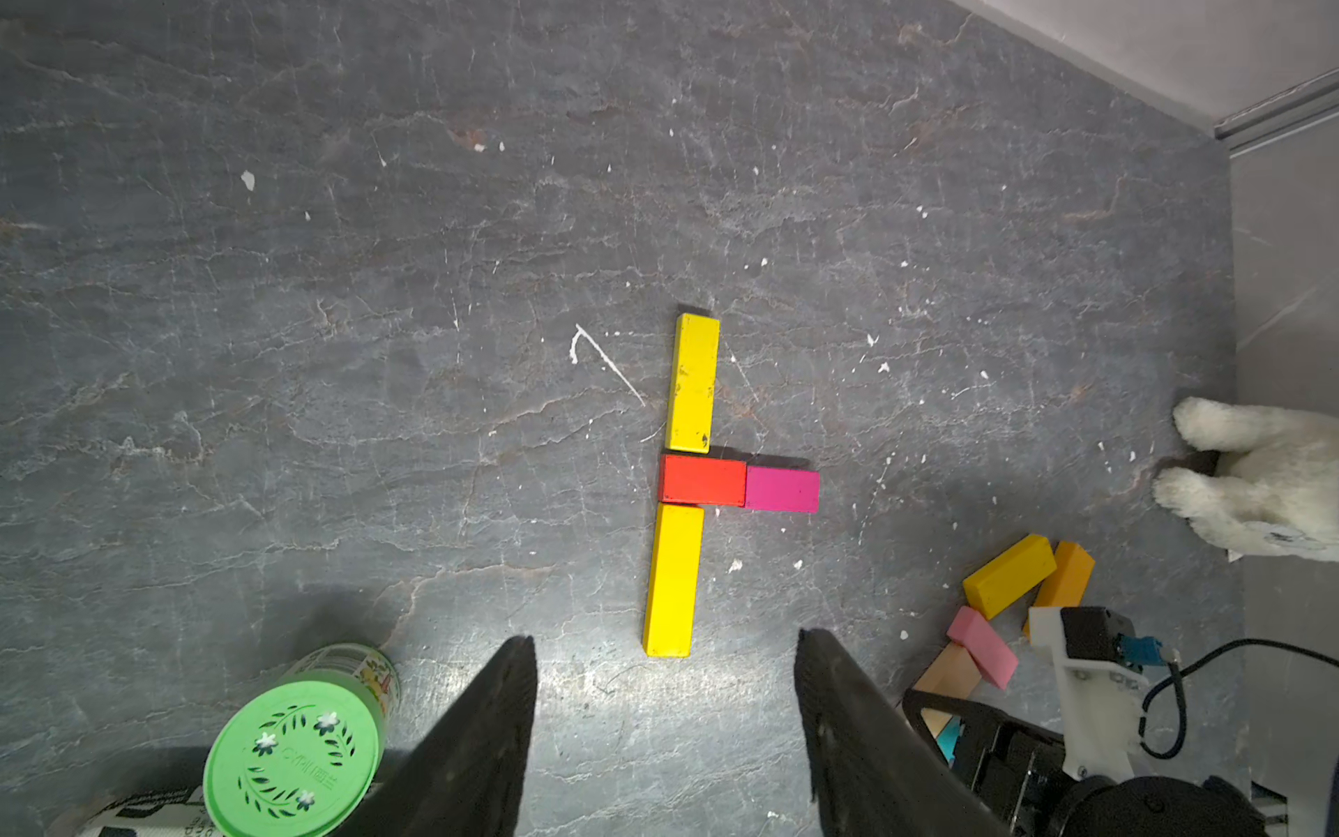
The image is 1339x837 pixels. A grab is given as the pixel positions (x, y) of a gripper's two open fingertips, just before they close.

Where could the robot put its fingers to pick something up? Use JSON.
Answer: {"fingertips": [[741, 526], [769, 448]]}

